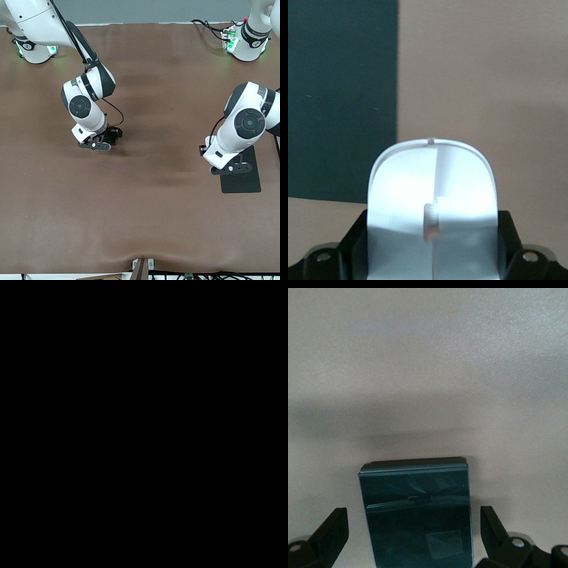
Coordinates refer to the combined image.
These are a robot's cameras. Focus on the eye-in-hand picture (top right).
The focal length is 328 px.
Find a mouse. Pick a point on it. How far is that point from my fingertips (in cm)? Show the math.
Where the fingertips would meet: at (435, 237), depth ≈ 16.4 cm
Mouse: at (433, 224), depth ≈ 13.3 cm
Forward = object depth - fingertip depth = 13.3 - 16.4 = -3.1 cm
Right of the fingertips ≈ 0.1 cm
Down from the fingertips ≈ -1.7 cm
Total distance = √(forward² + right² + down²) = √((-3.1)² + 0.1² + (-1.7)²) = 3.5 cm
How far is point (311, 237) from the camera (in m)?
0.35
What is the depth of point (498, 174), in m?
0.32
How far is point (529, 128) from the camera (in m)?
0.31
